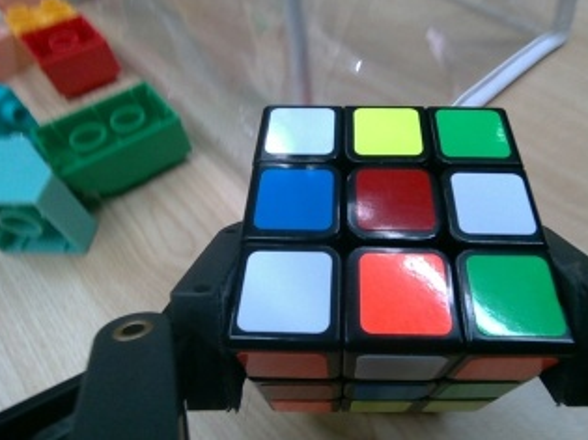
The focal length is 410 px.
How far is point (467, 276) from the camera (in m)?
0.069
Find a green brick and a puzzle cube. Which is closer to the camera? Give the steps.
Green brick: pixel (111, 135), depth: about 15.9 cm
Puzzle cube: pixel (394, 228), depth: about 7.5 cm
Depths: 7.5 < 15.9
Answer: puzzle cube
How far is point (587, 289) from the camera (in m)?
0.065
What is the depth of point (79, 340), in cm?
13.3
